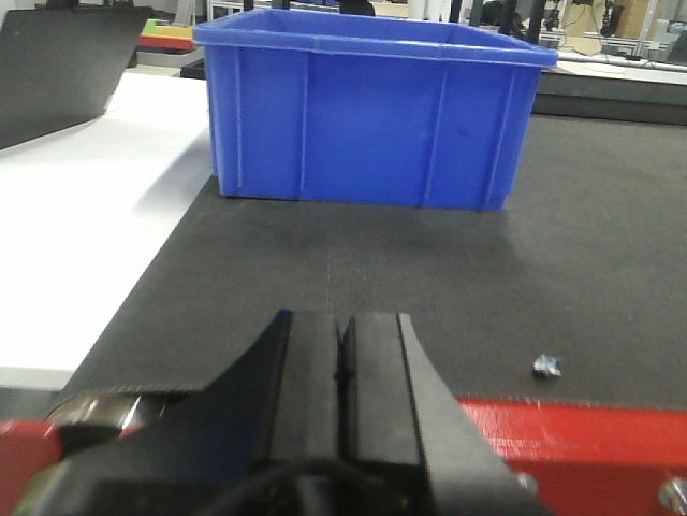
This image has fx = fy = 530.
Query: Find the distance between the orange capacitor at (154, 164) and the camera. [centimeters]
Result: I can't see the orange capacitor here.
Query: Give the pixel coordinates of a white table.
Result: (87, 215)
